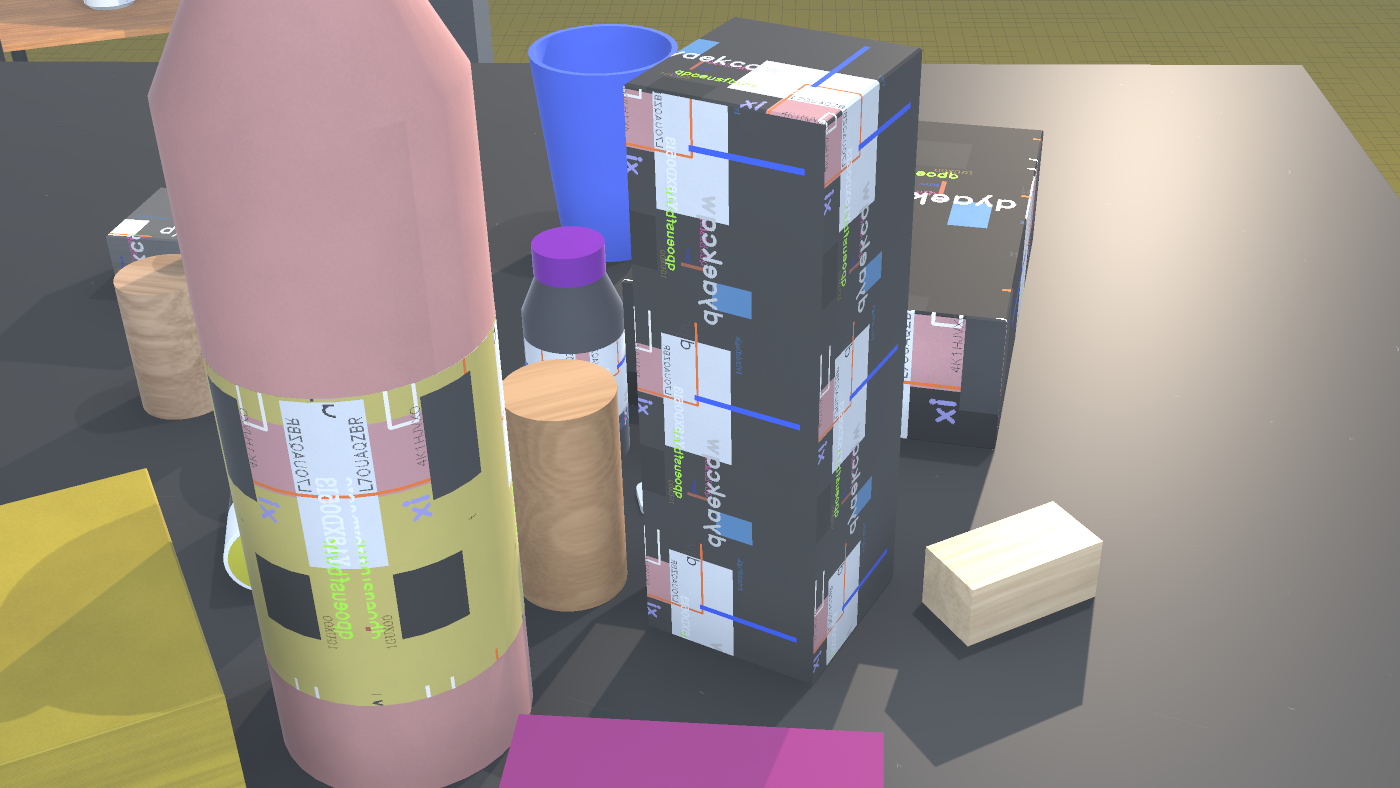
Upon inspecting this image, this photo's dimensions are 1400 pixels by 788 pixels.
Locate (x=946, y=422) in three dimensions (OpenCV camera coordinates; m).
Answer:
(0.107, 0.012, 0.695)

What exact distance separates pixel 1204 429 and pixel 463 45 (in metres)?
1.381

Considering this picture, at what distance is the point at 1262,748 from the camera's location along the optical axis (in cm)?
54.1

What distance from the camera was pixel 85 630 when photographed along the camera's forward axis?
1.529 feet

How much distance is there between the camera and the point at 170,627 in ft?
1.531

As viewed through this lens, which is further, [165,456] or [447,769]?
[165,456]

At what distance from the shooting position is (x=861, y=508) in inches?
22.44

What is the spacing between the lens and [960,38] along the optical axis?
12.222 ft

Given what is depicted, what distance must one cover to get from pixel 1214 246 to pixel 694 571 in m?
0.421

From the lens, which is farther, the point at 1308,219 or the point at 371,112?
the point at 1308,219

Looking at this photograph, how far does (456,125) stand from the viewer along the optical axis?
43.7 centimetres

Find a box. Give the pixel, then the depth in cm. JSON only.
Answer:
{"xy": [771, 332], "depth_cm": 50.5}

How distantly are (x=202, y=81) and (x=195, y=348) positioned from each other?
32.6 cm

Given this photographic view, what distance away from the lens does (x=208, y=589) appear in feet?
2.051

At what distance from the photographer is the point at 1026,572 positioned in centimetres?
58.4

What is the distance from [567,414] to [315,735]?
0.452 feet

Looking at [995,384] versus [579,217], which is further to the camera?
[579,217]

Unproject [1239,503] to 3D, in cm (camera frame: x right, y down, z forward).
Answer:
(22.2, 4.5, 66.0)
